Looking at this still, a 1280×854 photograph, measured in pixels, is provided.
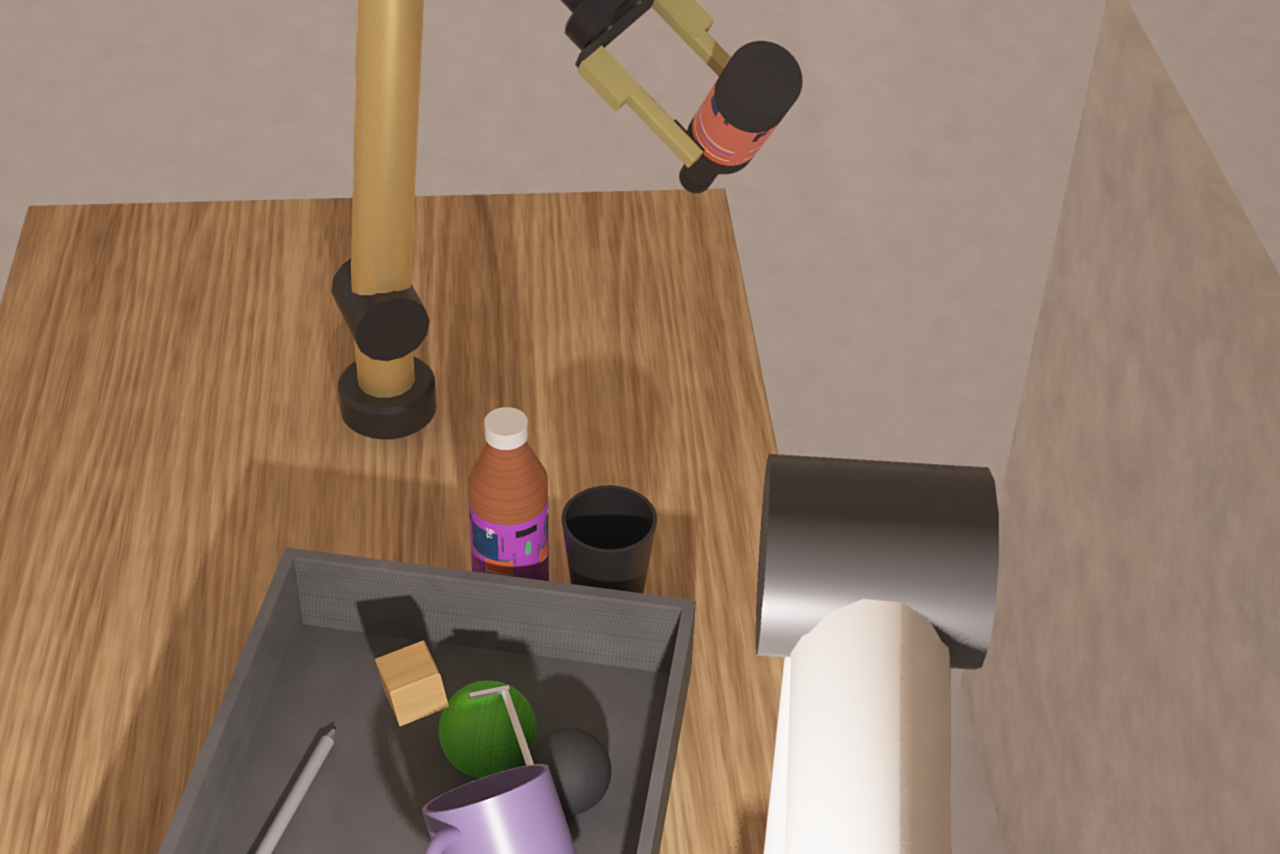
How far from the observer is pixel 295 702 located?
1.33m

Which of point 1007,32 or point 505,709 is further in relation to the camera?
point 1007,32

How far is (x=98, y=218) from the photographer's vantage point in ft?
5.81

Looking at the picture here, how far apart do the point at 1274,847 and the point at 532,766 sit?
61.7 centimetres

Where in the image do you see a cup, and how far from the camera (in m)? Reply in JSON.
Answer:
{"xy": [609, 529], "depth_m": 1.387}

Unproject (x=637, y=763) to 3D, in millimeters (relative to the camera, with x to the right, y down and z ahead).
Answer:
(-2, 235, 1299)

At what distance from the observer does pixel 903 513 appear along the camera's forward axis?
2.506 ft

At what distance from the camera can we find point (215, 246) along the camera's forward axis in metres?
1.74

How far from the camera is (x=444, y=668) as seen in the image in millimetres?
1360

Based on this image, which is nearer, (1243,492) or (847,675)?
(847,675)

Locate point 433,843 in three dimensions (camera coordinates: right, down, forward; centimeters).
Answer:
(-12.1, 24.4, 109.2)

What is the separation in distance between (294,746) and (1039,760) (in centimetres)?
101.9

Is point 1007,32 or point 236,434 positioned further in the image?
point 1007,32

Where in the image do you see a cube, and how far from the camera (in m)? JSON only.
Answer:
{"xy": [412, 683], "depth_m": 1.238}

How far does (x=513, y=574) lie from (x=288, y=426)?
0.998 feet

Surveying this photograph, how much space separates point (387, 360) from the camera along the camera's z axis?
1495 mm

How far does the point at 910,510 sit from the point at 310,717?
67.9 centimetres

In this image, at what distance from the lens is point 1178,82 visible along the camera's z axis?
350.8cm

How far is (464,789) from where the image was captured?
1.18 meters
